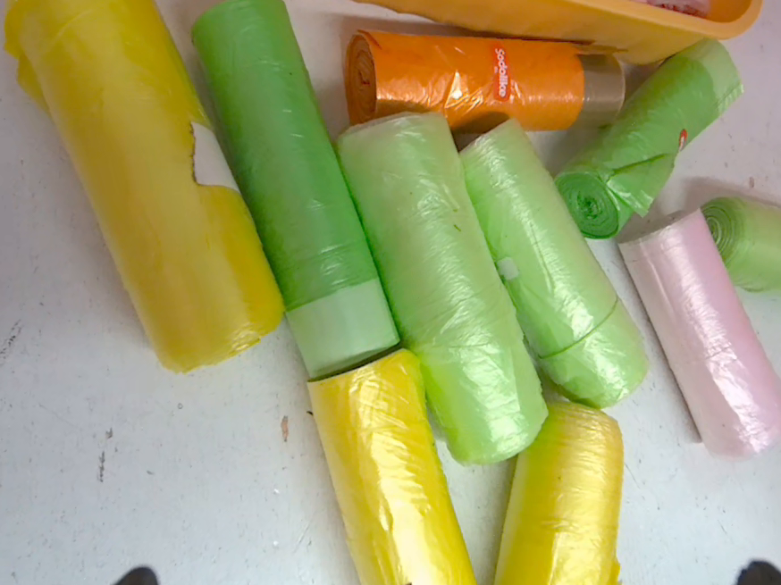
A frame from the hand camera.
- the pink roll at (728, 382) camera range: 32.4 centimetres
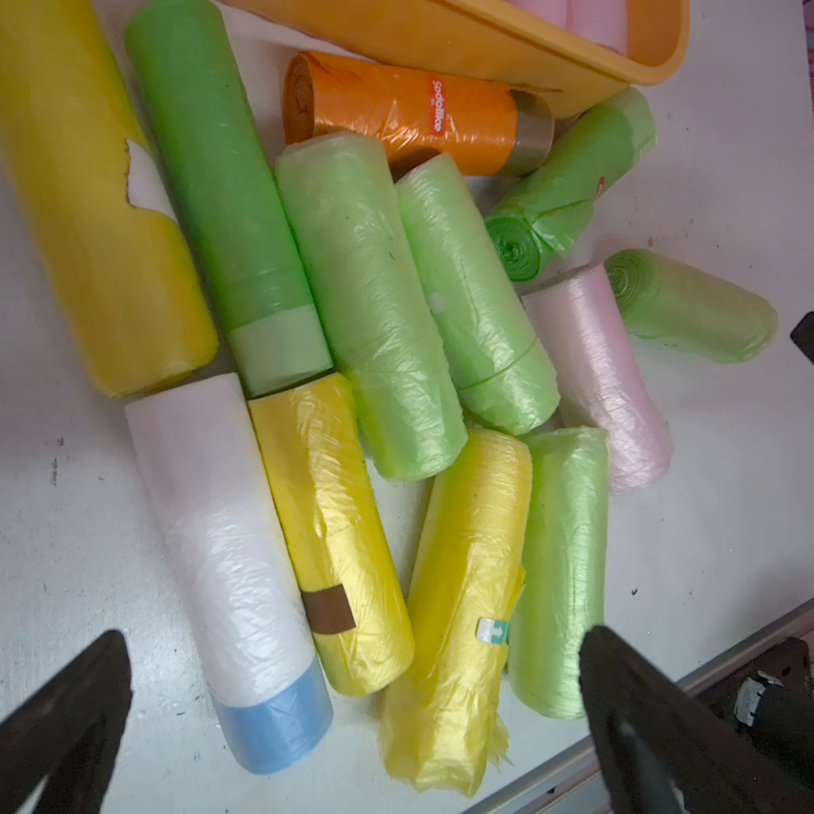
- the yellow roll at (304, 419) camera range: 18.6 centimetres
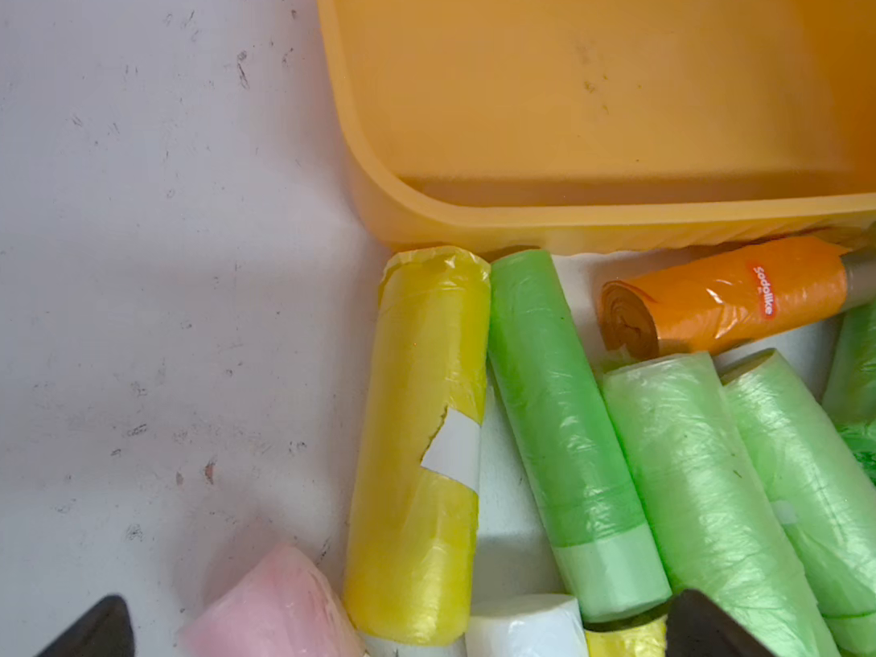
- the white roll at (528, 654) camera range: 19.5 centimetres
